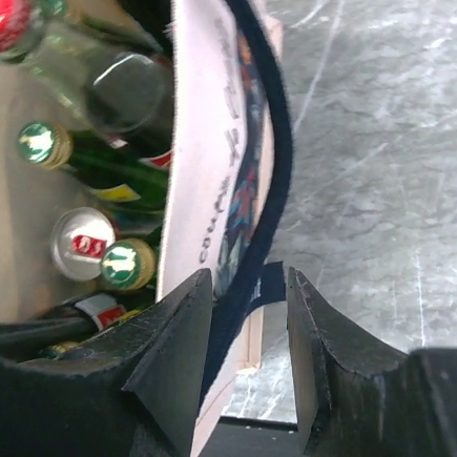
What's nearer the fingertips, the Coca-Cola bottle near (115, 85) or the green bottle near (131, 187)?
Answer:
The Coca-Cola bottle.
The can near (82, 234): nearer than 430 mm to the end effector's fingertips?
Answer:
Yes.
